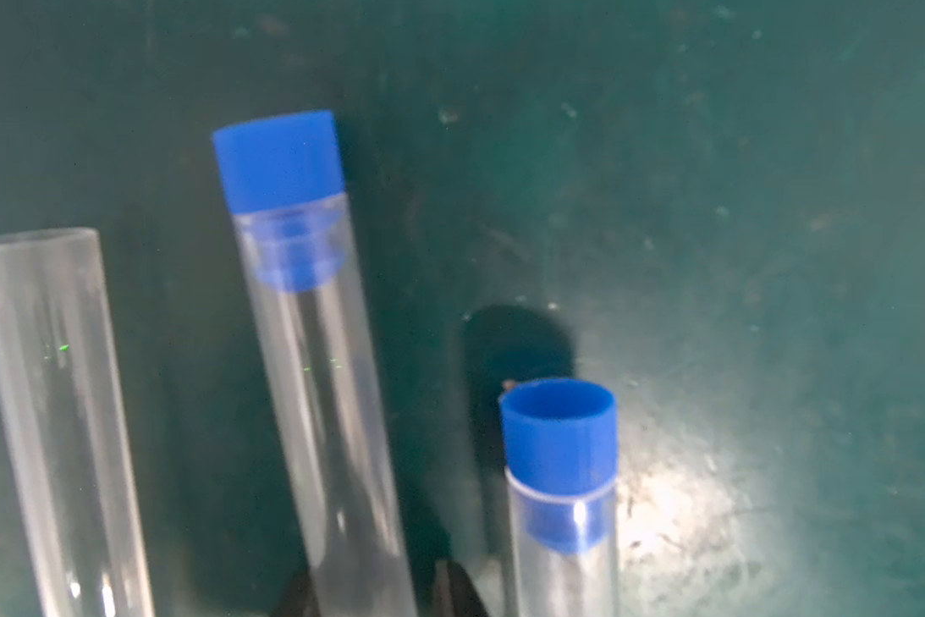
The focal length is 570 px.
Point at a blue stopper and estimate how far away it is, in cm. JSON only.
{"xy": [280, 152], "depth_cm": 6.8}
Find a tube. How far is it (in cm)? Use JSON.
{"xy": [38, 272], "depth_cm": 7.6}
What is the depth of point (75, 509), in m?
0.08
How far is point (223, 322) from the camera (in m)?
0.08
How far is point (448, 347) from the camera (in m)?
0.08
